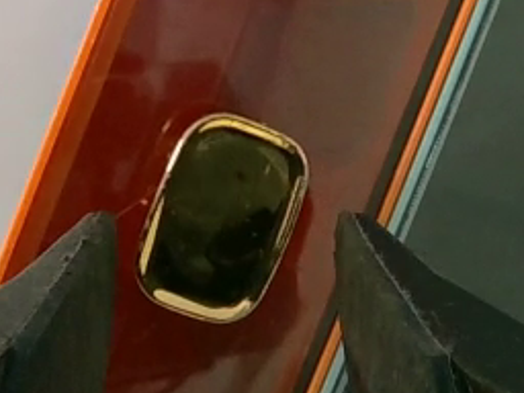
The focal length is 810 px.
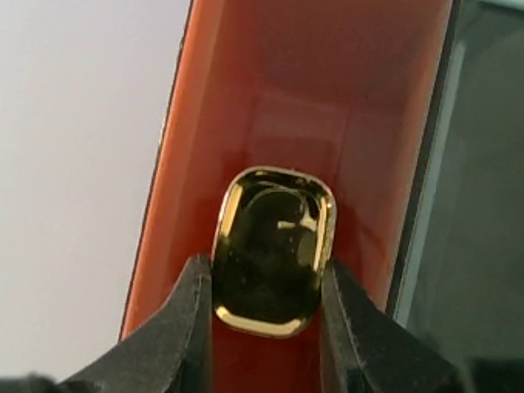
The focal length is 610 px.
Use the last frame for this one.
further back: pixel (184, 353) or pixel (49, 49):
pixel (49, 49)
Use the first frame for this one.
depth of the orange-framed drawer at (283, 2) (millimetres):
148
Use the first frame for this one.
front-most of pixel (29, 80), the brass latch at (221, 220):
brass latch at (221, 220)
